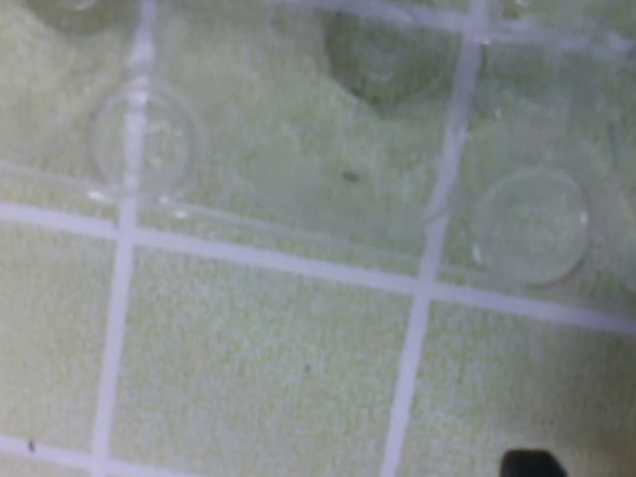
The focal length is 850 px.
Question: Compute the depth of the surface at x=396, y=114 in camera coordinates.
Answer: 12.9 cm.

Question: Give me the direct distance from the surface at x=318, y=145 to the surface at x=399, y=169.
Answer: 1.3 cm.

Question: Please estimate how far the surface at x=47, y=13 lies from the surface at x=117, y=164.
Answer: 2.4 cm.

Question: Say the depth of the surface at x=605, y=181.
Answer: 12.7 cm.

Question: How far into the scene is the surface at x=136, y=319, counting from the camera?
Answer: 14.0 cm.

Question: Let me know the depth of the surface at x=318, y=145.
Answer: 13.1 cm.

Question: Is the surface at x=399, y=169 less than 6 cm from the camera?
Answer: No.

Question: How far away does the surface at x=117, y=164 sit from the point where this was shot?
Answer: 13.5 cm.

